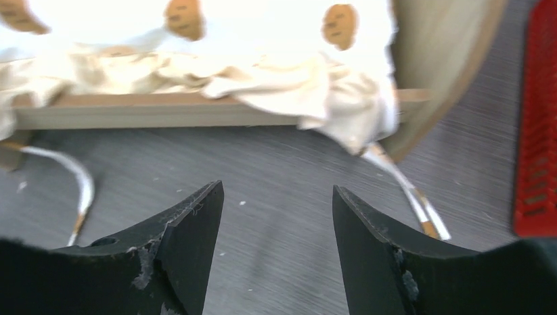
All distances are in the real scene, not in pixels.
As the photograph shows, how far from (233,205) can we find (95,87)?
0.187 m

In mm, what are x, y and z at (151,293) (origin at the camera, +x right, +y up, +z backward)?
(-31, -33, -70)

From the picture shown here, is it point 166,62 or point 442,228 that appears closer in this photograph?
point 166,62

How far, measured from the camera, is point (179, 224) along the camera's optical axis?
92 millimetres

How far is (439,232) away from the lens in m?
0.335

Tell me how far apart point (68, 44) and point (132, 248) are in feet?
0.898

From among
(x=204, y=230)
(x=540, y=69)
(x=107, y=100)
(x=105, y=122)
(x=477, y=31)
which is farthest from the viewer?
(x=540, y=69)

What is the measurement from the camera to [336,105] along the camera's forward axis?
0.252 meters

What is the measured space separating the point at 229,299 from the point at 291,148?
0.628 feet

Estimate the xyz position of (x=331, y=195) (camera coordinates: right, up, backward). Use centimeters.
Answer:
(6.4, -4.6, -35.6)

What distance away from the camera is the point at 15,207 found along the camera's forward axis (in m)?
0.356

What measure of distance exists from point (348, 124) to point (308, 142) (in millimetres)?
122

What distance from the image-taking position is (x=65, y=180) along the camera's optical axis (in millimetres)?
368

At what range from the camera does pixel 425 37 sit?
0.261m

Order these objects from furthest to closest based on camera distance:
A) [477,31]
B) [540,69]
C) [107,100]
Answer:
1. [540,69]
2. [107,100]
3. [477,31]

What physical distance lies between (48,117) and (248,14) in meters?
0.206

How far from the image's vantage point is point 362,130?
264 millimetres

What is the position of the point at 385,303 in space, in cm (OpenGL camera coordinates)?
(2.7, -3.7, -7.4)

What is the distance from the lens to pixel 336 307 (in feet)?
1.007

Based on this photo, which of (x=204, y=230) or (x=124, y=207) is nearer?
(x=204, y=230)

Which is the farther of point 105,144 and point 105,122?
point 105,144

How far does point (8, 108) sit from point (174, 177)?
0.169 metres

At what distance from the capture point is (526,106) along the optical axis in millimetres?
380
